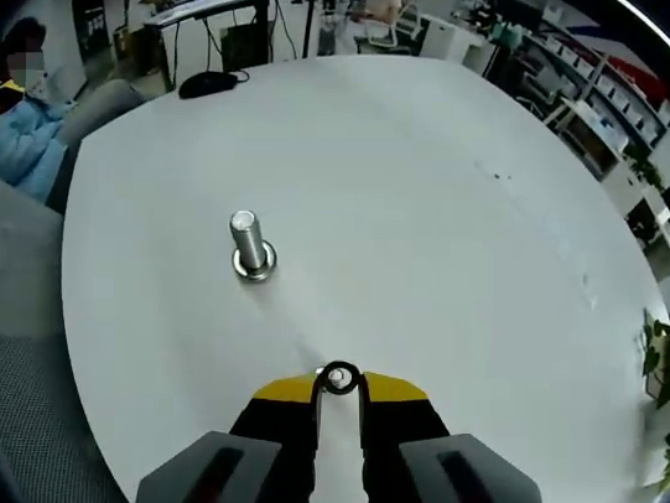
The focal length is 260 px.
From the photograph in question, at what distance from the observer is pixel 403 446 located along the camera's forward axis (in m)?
0.053

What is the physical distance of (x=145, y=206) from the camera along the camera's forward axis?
0.233 metres

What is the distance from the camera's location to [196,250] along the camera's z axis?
21.6cm

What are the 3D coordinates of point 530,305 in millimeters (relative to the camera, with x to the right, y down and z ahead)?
(222, 59, 231)

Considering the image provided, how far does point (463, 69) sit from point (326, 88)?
679 millimetres

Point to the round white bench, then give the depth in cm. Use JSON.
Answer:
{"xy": [473, 211], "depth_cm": 28.9}

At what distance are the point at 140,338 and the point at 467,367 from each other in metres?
0.283

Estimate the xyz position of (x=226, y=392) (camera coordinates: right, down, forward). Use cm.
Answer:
(-8.0, 10.3, 16.0)

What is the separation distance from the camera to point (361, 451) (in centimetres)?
15.0

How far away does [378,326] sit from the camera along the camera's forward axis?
203 mm

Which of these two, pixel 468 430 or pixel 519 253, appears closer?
pixel 468 430

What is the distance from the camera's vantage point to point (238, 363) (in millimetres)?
173

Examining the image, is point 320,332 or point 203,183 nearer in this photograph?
point 320,332

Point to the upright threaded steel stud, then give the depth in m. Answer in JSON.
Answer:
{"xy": [248, 247], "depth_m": 0.173}

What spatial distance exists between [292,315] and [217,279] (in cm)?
7.2

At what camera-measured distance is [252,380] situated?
0.552 feet

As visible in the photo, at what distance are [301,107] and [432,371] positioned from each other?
15.27 inches

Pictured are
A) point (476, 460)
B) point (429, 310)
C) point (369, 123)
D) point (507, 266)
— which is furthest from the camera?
point (369, 123)

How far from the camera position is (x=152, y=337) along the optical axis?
6.67 inches

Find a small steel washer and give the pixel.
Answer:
[339, 378]
